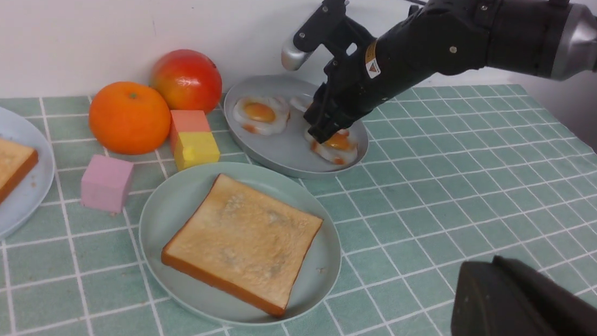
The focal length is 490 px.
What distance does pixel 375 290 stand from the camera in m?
0.462

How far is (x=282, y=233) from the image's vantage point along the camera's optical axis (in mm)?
448

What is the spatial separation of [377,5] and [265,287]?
0.418 meters

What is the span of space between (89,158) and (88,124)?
52 millimetres

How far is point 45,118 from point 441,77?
608 mm

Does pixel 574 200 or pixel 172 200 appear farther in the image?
pixel 574 200

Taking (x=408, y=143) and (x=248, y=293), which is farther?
(x=408, y=143)

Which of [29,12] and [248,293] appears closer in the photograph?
[248,293]

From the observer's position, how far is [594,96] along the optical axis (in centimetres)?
112.6

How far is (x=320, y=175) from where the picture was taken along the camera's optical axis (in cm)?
55.2

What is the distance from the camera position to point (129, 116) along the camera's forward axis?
18.40 inches

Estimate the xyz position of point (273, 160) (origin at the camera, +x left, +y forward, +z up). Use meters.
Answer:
(0.029, 0.550, 0.009)

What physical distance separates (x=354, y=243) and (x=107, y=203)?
0.240 metres

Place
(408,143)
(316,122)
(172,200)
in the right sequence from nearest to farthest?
(172,200) → (316,122) → (408,143)

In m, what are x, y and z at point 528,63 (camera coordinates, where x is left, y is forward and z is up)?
(-0.176, 0.375, 0.080)

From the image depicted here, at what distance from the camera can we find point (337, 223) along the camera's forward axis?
1.687 feet

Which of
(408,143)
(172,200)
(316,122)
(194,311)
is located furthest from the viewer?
(408,143)

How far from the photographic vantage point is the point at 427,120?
732 millimetres

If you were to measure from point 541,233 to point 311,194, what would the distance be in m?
0.301

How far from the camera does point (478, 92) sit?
0.857m

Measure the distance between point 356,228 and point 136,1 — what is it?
32.4cm

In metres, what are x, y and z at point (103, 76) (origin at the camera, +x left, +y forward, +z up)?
(0.215, 0.542, 0.101)

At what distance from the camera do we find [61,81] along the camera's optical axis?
0.525 m
